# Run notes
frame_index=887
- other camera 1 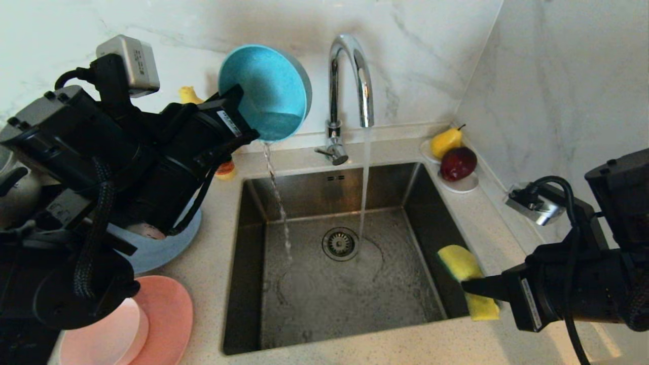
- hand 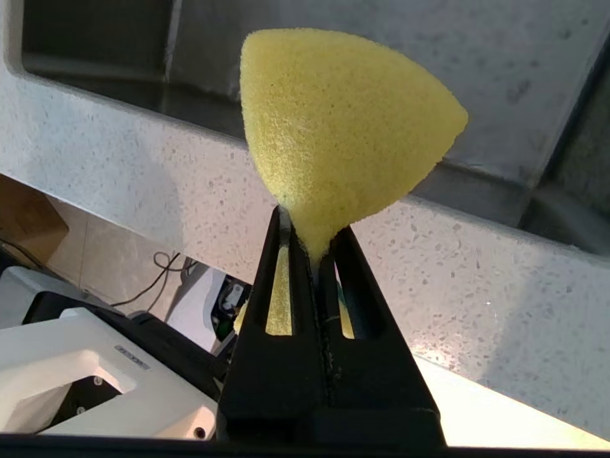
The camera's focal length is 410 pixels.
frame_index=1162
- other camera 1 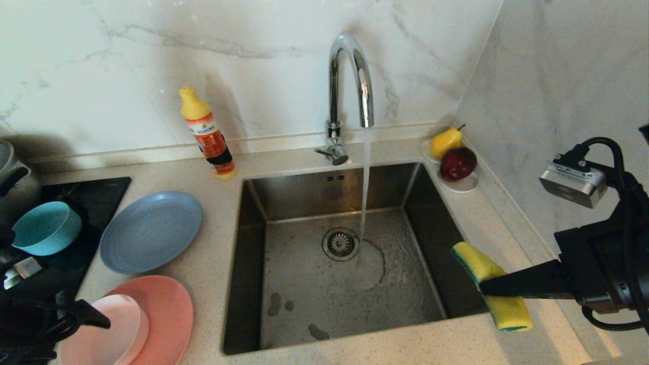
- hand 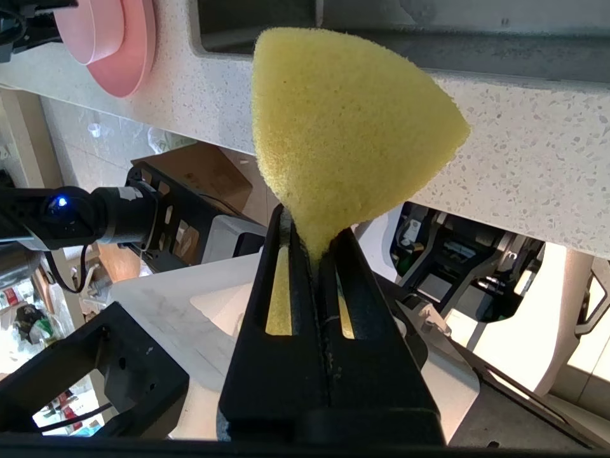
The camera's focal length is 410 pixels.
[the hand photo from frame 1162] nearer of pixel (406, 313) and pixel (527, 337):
pixel (406, 313)
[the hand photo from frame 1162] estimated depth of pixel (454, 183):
32.3 cm
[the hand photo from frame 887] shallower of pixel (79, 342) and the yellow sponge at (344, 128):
the yellow sponge at (344, 128)
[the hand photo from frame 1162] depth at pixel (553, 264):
93.6 cm
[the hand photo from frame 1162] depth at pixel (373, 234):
117.9 cm
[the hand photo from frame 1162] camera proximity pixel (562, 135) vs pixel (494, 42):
pixel (562, 135)
